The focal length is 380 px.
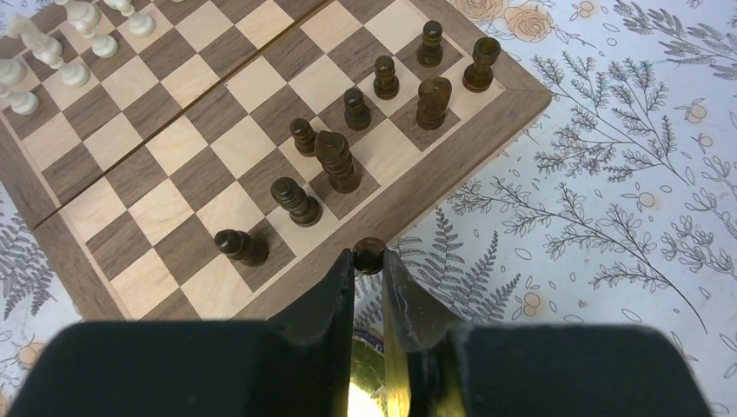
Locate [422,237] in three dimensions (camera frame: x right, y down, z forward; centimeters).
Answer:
(3.1, 1.5, 23.0)

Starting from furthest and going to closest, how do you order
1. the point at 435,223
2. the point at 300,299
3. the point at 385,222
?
1. the point at 435,223
2. the point at 385,222
3. the point at 300,299

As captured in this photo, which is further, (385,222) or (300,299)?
(385,222)

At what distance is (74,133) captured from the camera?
9.37 inches

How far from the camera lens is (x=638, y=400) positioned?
2.9 cm

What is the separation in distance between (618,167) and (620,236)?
0.04 m

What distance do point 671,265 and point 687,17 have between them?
17.1 centimetres

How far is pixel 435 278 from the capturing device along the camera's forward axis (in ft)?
0.73

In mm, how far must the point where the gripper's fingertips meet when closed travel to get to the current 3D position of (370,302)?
82

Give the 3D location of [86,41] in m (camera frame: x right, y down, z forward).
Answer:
(-0.197, -0.118, 0.256)

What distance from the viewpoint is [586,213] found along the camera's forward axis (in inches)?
8.87

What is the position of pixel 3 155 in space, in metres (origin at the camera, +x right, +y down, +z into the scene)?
(-0.236, -0.037, 0.239)

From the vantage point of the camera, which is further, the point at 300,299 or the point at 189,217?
the point at 189,217

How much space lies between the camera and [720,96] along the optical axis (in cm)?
23.6

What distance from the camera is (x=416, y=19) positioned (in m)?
0.24

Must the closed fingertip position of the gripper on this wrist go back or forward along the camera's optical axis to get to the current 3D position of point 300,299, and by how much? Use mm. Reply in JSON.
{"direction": "back", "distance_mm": 57}

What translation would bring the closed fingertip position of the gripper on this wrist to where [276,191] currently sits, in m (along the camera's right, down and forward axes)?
(-0.042, -0.028, 0.018)

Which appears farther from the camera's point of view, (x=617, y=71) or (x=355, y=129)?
(x=617, y=71)

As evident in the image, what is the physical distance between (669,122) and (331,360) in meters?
0.27

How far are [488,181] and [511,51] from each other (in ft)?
0.31

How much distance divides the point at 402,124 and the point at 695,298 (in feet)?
0.63

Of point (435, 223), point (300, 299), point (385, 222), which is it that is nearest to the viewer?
point (300, 299)

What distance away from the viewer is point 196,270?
210 mm

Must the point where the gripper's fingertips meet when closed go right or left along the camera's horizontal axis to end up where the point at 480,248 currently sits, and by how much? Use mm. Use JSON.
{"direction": "right", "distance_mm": 66}

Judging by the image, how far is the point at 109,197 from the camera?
0.23 meters

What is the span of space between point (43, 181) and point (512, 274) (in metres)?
0.29

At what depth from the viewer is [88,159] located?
0.763ft
